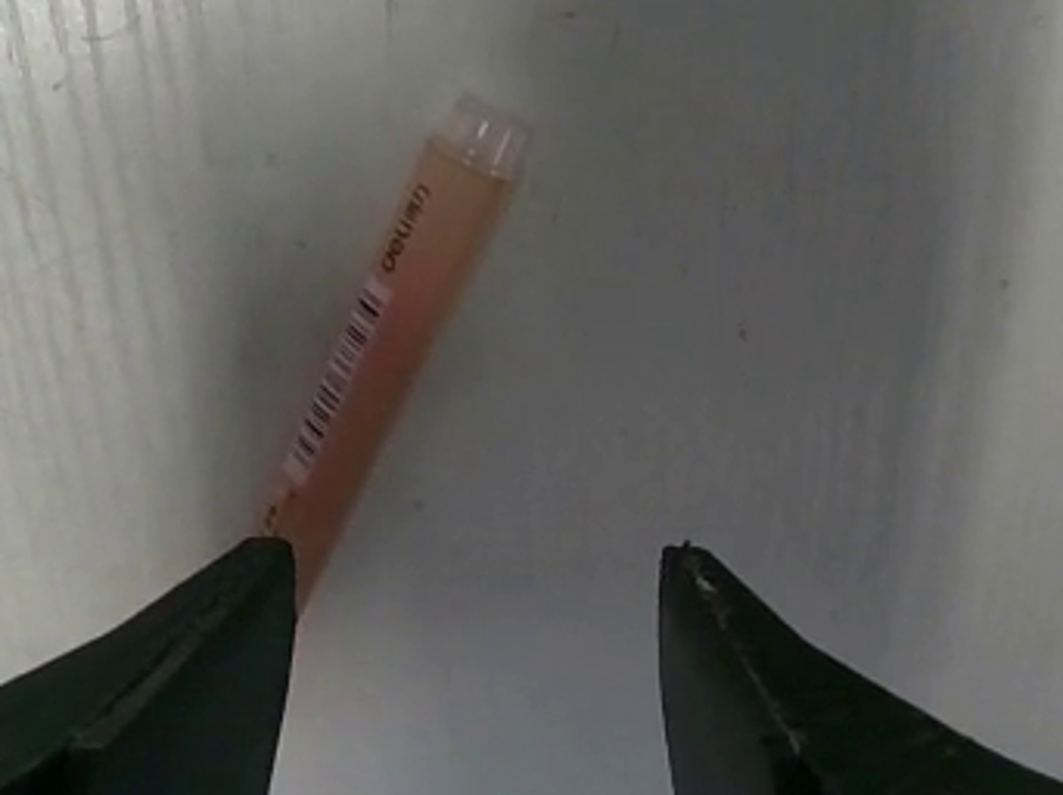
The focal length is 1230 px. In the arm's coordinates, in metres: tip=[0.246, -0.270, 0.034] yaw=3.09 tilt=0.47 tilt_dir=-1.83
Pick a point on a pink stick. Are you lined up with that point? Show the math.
Pink stick: pixel (383, 318)
Going straight down, the gripper lands at: (460, 491)
Gap right in the picture ≈ -0.009 m
Gap up in the picture ≈ 0.028 m
Picture right, in the arm's axes = (cos(yaw), sin(yaw)) = (cos(3.09), sin(3.09)) = (-0.999, 0.052)
Picture up, in the arm's axes = (-sin(yaw), cos(yaw)) = (-0.052, -0.999)
Move = gap right * picture right + gap up * picture up = -0.009 * (-0.999, 0.052) + 0.028 * (-0.052, -0.999) = (0.008, -0.028) m
New position = tip + move = (0.246, -0.270) + (0.008, -0.028) = (0.254, -0.298) m
Distance to move = sqrt(0.008^2 + (-0.028)^2) = 0.029 m
Lined up (within 0.02 m)? 0.029 >= 0.02, so no
